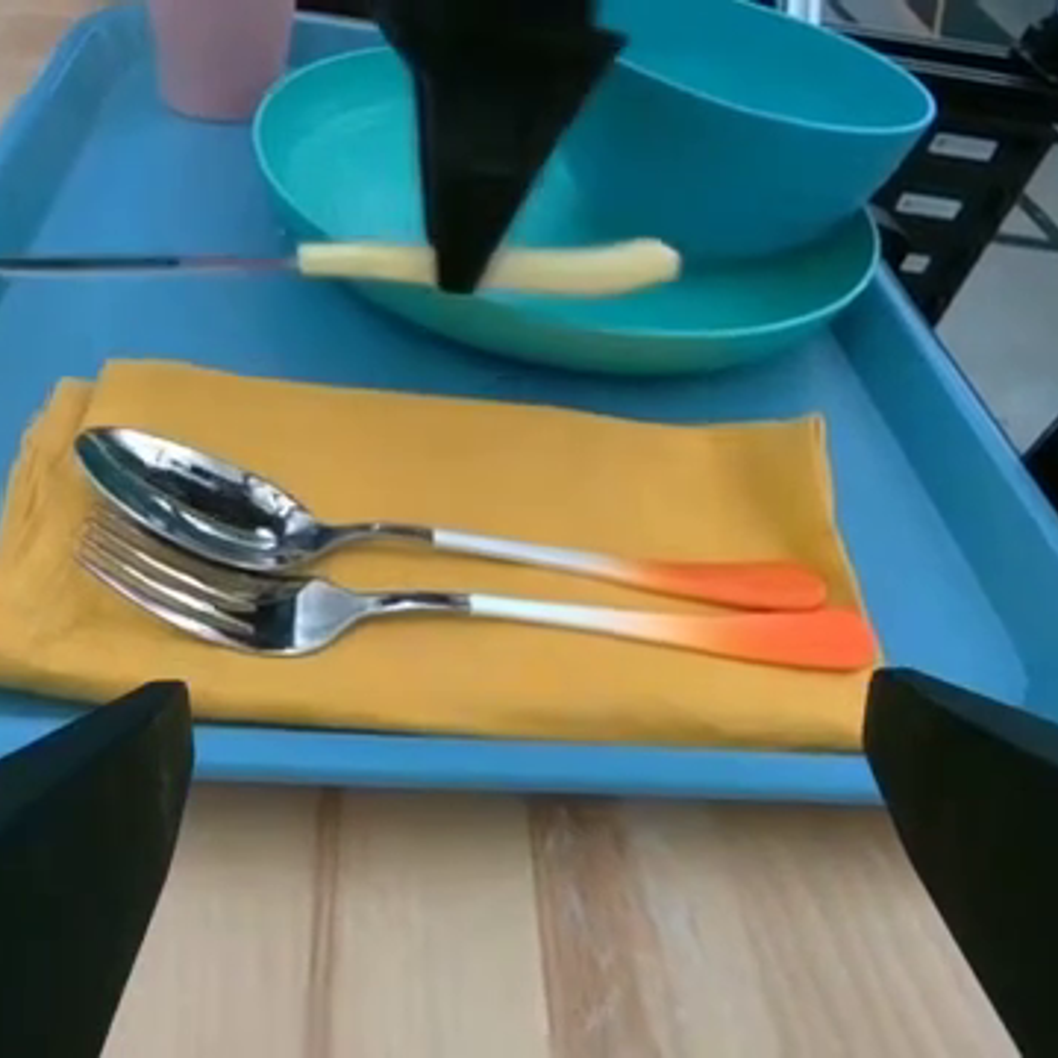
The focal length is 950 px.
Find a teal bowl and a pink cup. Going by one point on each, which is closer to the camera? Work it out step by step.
Teal bowl: at (665, 119), depth ≈ 30.9 cm
Pink cup: at (221, 45), depth ≈ 42.8 cm
Compare the depths: 30.9 < 42.8
Closer: teal bowl
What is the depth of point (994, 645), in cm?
27.9
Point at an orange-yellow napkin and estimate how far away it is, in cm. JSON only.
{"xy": [456, 636], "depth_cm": 24.3}
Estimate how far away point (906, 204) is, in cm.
68.0
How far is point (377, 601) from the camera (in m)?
0.245
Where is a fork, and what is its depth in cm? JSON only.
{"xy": [192, 589], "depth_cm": 23.5}
